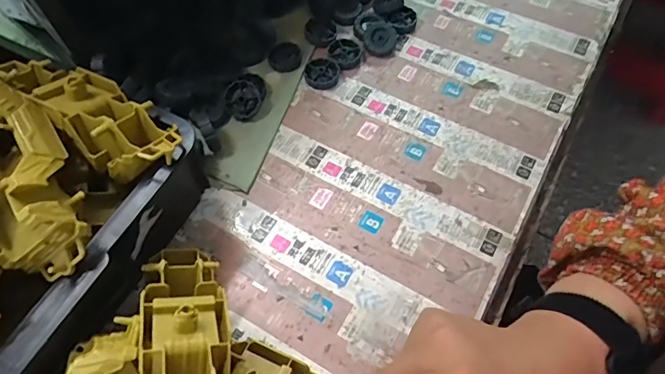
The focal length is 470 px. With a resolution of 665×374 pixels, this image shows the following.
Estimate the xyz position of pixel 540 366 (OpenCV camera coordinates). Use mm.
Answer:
(110, 95, 251)

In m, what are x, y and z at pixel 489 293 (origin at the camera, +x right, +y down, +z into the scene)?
(0.136, 0.093, 0.411)

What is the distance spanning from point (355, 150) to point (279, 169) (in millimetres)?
81

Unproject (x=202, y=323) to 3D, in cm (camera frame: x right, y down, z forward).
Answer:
(-8.9, 9.3, 32.2)

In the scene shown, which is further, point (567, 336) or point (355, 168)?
point (355, 168)

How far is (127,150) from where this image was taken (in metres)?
0.352

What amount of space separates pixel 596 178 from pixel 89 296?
3.886 feet

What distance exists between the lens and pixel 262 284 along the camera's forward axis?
0.422 m

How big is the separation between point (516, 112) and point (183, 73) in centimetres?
36.4

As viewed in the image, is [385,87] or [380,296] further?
[385,87]

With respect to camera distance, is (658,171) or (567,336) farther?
(658,171)

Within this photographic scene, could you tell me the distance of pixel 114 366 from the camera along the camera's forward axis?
293mm

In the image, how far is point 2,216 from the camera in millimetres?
305

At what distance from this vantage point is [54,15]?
422 mm

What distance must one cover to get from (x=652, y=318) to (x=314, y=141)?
0.321 metres

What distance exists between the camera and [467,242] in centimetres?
43.6

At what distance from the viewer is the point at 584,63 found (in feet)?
1.712

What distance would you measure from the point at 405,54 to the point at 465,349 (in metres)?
0.384

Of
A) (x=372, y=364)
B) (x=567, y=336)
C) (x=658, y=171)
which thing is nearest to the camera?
(x=567, y=336)

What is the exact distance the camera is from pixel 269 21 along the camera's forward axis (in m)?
0.552

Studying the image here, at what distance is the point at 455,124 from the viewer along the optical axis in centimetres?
49.7

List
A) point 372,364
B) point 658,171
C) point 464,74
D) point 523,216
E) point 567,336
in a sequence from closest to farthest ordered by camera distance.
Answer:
1. point 567,336
2. point 372,364
3. point 523,216
4. point 464,74
5. point 658,171

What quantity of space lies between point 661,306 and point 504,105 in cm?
26.4
